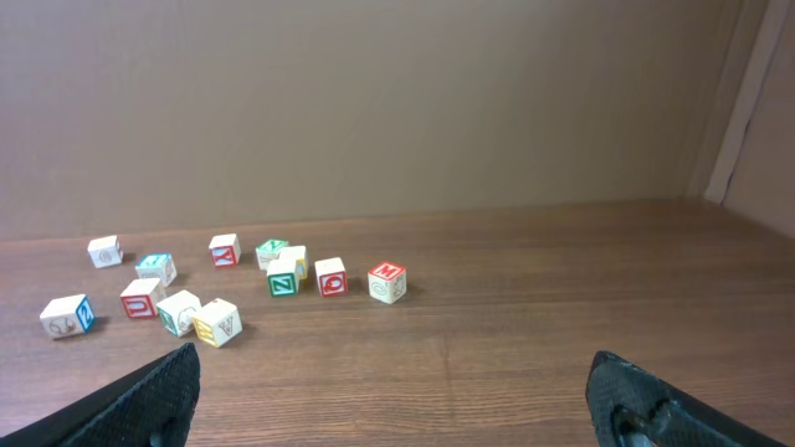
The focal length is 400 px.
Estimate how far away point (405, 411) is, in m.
0.30
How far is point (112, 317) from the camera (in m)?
0.43
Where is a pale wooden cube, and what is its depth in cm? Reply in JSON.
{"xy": [67, 316], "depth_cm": 39.1}
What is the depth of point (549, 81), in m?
0.56
